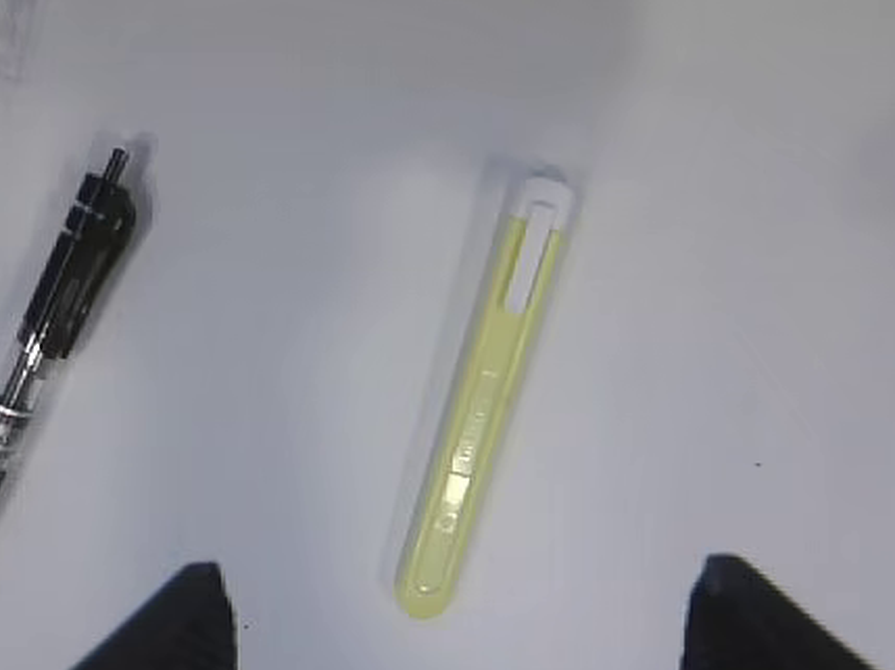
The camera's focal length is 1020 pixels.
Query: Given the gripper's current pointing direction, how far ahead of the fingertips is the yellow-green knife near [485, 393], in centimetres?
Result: Around 15.2 centimetres forward.
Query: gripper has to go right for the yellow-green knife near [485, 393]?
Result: Yes.
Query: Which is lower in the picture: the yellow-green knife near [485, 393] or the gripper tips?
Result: In the picture, the gripper tips appear lower than the yellow-green knife near [485, 393].
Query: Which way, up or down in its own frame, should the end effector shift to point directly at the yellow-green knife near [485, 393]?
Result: Go down.
